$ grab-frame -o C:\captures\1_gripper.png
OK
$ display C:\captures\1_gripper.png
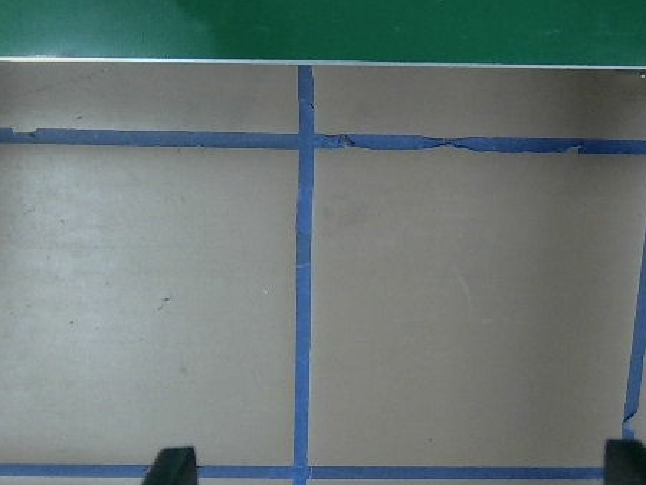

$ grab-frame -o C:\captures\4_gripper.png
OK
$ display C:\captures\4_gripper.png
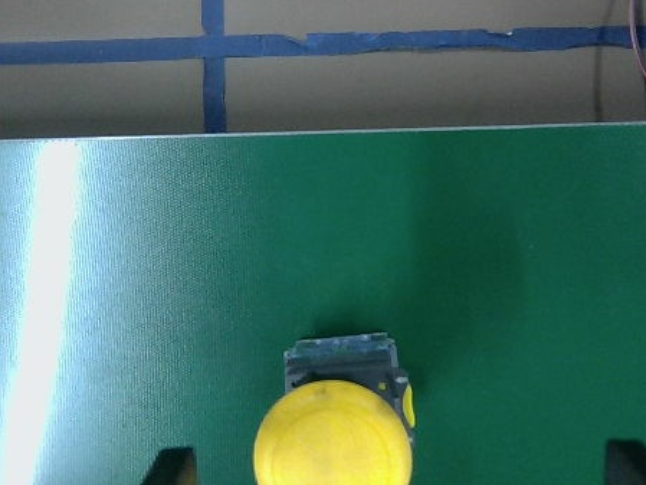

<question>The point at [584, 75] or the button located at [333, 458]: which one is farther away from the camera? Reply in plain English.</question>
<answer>That's the point at [584, 75].</answer>
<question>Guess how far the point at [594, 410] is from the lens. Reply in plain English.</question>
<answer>About 9.0in.</answer>
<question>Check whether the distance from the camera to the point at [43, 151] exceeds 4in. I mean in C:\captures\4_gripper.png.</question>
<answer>Yes</answer>
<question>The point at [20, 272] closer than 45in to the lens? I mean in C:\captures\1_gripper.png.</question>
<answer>Yes</answer>
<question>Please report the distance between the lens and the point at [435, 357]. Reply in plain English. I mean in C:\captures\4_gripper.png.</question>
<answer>It's roughly 9.1in from the lens.</answer>
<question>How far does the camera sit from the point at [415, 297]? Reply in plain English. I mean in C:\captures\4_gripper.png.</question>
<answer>About 9.1in from the camera.</answer>
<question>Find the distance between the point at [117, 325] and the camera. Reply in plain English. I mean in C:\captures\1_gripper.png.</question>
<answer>Approximately 18.5in.</answer>
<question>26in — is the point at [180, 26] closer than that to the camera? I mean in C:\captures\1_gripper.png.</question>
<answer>Yes</answer>
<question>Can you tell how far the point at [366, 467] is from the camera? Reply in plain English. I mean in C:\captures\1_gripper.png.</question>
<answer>The camera is 19.5in from the point at [366, 467].</answer>
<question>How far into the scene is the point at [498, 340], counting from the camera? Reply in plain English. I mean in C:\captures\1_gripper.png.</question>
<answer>Roughly 18.5in.</answer>
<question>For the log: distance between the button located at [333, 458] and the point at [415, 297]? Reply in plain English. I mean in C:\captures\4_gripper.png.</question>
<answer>They're about 2.9in apart.</answer>
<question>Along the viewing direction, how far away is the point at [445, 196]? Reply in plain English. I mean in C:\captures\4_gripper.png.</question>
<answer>The depth is 8.9in.</answer>
